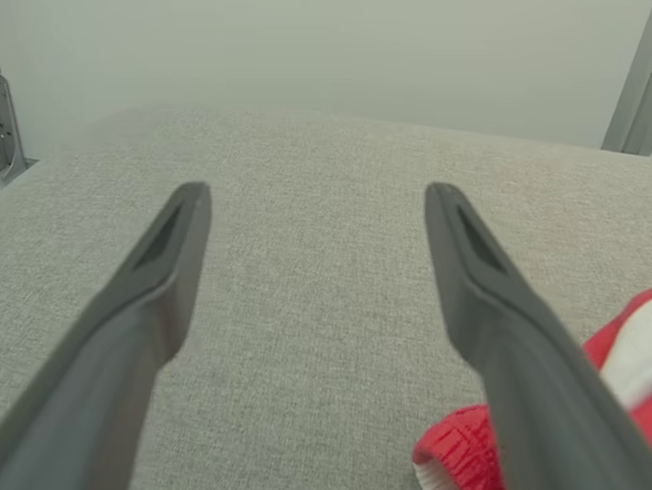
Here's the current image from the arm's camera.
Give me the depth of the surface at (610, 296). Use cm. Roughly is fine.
32 cm
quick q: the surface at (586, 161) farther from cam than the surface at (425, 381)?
yep
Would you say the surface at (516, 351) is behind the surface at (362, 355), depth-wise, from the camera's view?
nope
